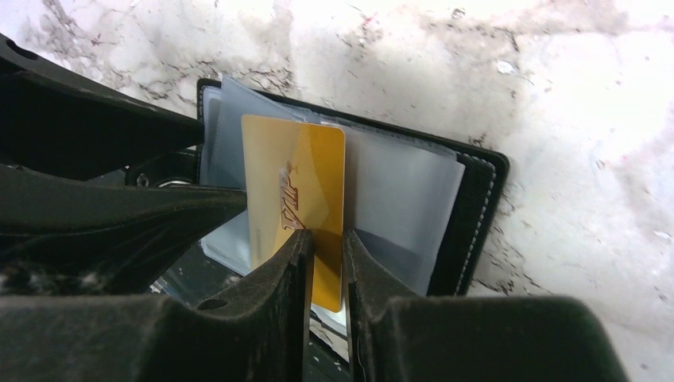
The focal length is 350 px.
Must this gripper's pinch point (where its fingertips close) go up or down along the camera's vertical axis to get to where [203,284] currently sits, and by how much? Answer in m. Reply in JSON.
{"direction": "down", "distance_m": 0.043}

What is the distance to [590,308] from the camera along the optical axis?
0.11 m

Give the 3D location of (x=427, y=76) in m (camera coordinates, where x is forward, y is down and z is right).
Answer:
(0.122, -0.041, 0.031)

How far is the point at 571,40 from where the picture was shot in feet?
0.32

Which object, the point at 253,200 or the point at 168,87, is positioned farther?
the point at 168,87

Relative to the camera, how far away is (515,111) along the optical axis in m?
0.11

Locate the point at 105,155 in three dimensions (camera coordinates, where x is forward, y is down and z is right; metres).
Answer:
(0.159, -0.017, -0.109)

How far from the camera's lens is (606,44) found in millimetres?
94

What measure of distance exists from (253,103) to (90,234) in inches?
3.32

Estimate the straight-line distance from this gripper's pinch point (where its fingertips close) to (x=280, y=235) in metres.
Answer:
0.03

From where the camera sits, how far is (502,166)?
11.4 centimetres

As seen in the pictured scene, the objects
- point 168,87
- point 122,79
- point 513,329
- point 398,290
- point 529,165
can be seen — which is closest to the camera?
point 513,329

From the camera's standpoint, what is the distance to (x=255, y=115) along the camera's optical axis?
5.94 inches

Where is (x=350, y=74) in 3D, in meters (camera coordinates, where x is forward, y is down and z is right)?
(0.137, -0.047, 0.004)

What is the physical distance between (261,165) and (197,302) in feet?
0.46

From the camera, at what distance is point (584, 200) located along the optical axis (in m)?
0.10

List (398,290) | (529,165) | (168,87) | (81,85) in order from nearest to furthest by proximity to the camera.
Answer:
(398,290)
(529,165)
(81,85)
(168,87)

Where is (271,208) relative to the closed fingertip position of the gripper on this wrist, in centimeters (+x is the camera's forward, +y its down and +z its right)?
(1.1, -1.2, -2.6)

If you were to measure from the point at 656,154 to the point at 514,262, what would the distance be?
0.166 feet

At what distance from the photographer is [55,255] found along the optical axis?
0.11 metres

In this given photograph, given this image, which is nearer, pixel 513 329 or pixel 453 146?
pixel 513 329

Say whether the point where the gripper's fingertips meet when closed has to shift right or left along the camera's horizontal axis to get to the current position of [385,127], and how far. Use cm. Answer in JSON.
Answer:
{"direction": "right", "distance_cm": 2.3}

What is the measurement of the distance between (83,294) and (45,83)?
7.7cm

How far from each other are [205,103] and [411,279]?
0.453 ft

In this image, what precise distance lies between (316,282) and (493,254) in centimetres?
7.8

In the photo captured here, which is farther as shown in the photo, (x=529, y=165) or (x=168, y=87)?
(x=168, y=87)

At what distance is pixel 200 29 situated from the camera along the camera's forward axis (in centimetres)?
17.6
